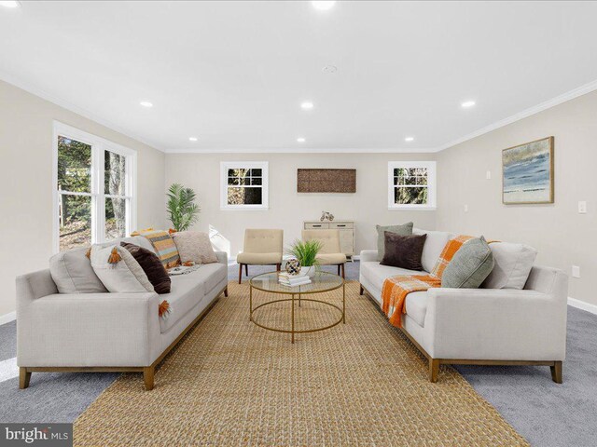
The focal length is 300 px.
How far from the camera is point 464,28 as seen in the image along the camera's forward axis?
7.23 ft

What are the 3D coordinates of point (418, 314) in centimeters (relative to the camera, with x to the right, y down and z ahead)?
(83, 63, 206)

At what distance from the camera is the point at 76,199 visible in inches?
162

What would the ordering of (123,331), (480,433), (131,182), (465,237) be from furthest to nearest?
(131,182)
(465,237)
(123,331)
(480,433)

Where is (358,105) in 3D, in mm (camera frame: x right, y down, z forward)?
(781, -1532, 3857)

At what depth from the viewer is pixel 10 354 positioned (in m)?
2.28

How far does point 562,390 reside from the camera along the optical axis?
6.01 ft

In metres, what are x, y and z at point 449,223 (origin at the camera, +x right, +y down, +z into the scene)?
(3.08, -0.01, 6.08)

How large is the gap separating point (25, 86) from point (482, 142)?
6.31 m

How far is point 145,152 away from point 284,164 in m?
2.78

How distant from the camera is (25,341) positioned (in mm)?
1779

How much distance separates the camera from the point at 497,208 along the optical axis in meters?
4.68

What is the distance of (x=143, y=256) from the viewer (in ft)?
7.41

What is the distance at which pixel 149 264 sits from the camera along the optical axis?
2.27 m

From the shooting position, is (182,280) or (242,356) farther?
(182,280)

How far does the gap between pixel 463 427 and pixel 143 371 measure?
1.81 meters

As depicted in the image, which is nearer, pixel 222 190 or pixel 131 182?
pixel 131 182

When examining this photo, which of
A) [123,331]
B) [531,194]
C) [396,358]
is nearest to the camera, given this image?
[123,331]

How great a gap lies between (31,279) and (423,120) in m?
4.83

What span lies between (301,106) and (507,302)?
312cm

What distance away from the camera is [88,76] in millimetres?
3021

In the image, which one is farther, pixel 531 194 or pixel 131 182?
pixel 131 182

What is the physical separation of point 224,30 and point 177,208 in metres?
4.63
